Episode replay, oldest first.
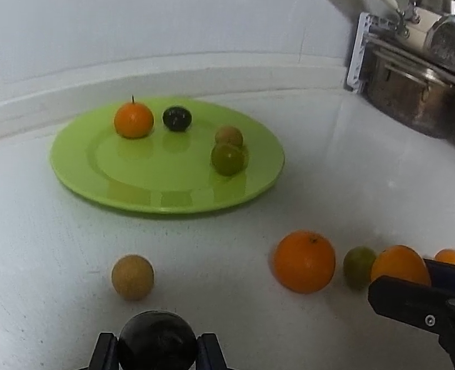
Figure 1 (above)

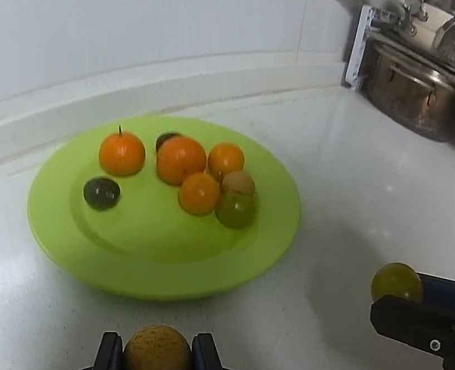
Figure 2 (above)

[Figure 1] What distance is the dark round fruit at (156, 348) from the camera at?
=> 3.9 inches.
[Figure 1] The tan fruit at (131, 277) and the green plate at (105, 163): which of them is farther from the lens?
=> That's the green plate.
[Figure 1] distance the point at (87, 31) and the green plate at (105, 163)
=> approx 7.2 inches
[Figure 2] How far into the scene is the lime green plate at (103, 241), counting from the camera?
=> That's 8.9 inches.
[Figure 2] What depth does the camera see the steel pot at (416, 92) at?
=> Somewhere near 18.6 inches.
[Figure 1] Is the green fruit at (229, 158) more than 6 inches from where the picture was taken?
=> yes
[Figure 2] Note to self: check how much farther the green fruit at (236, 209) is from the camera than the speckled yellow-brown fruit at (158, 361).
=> Something like 6.0 inches.
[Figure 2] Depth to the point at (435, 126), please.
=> About 19.3 inches.
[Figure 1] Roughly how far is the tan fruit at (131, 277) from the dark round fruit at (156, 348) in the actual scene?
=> I get 3.4 inches.
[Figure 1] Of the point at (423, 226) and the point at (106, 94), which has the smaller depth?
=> That's the point at (423, 226).
